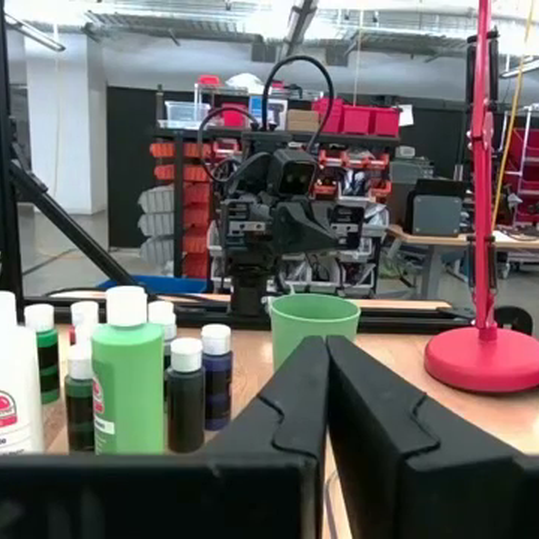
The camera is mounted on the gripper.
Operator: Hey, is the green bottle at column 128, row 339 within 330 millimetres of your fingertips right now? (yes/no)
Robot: Yes
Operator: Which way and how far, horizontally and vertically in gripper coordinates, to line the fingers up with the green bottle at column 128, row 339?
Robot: 109 millimetres left, 100 millimetres down
